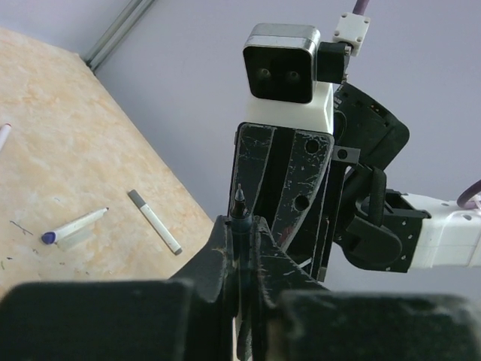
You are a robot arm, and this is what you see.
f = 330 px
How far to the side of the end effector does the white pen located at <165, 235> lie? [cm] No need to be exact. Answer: left 12cm
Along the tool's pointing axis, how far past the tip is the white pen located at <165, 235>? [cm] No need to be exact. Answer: about 17cm
